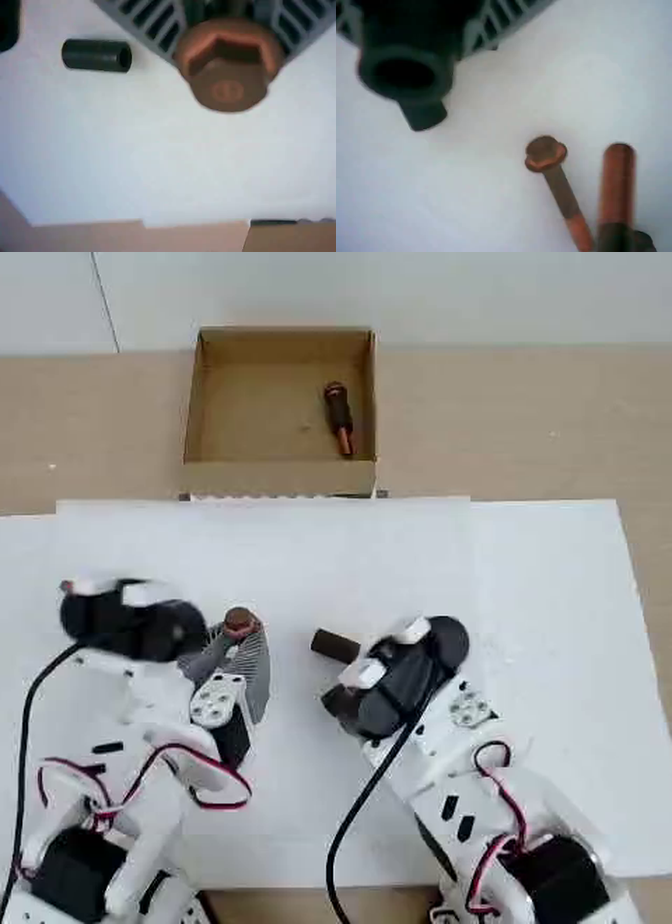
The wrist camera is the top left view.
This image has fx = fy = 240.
Question: Can you tell if the point at (x=32, y=172) is more than 5 inches away from the camera? Answer yes or no.
Answer: Yes.

Question: Does the point at (x=195, y=208) or the point at (x=19, y=190) sit farther from the camera?
Answer: The point at (x=195, y=208).

Question: Report the depth value at the point at (x=55, y=198). (Unit: inches)
Answer: 8.4 inches.

Question: Can you estimate how far the point at (x=195, y=208) is from the point at (x=55, y=198)? (Unit: inches)
Answer: 5.4 inches.

